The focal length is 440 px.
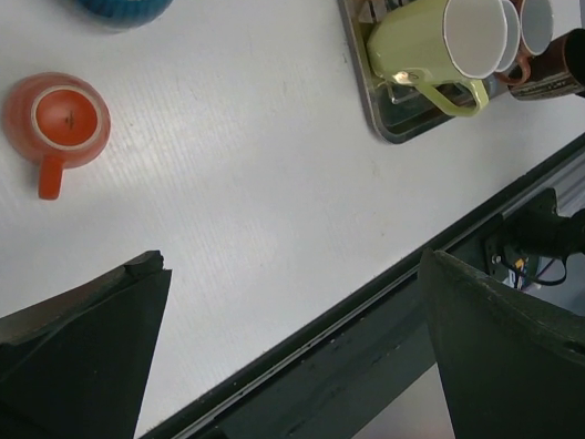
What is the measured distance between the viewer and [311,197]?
42.5cm

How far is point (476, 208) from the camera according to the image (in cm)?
58.3

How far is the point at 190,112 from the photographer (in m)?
0.347

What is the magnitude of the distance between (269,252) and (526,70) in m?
0.351

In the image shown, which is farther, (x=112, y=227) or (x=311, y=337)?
(x=311, y=337)

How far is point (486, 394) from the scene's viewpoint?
0.097 metres

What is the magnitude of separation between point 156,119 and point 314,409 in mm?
332

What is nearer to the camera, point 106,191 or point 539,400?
point 539,400

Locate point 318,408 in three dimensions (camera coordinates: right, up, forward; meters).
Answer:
(0.028, -0.202, 0.467)

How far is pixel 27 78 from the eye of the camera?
28.3 cm

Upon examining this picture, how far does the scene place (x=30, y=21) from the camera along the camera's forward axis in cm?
28.0

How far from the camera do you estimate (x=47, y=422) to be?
3.16 inches

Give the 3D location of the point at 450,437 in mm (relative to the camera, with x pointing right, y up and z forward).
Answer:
(224, -309, 616)

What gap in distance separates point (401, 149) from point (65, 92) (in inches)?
13.58

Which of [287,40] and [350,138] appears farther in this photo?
[350,138]

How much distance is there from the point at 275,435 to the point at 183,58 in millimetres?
363

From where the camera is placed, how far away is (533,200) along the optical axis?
2.148 feet
